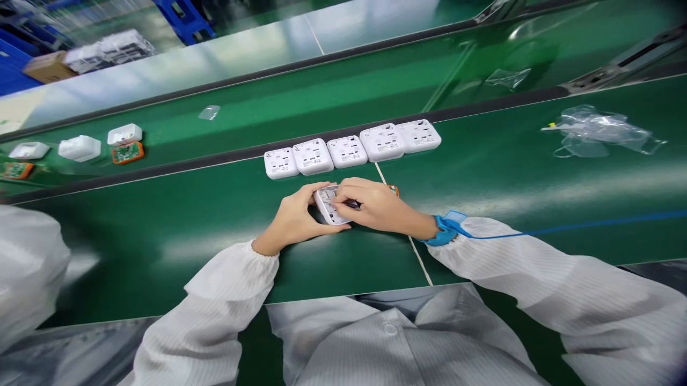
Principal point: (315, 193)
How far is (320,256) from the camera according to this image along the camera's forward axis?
27.4cm

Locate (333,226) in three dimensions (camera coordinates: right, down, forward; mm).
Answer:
(27, 64, 248)

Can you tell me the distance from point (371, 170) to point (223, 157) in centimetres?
31.8

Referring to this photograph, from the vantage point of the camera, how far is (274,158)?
0.33m

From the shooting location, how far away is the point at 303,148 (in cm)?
31.7

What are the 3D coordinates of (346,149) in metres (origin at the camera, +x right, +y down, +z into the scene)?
(0.060, -0.109, 0.314)

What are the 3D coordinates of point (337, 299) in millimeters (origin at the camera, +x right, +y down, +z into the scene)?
(47, 278, 336)

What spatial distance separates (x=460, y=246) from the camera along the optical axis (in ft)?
0.66

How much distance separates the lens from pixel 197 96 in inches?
18.96

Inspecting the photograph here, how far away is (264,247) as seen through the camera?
0.24 meters

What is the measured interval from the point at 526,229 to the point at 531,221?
0.064 ft

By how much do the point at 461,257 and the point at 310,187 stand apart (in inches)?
8.49

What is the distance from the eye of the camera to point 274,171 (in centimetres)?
32.2

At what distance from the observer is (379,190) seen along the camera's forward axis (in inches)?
8.26

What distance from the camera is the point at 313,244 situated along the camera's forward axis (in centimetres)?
28.3

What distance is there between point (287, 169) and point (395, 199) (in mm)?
198
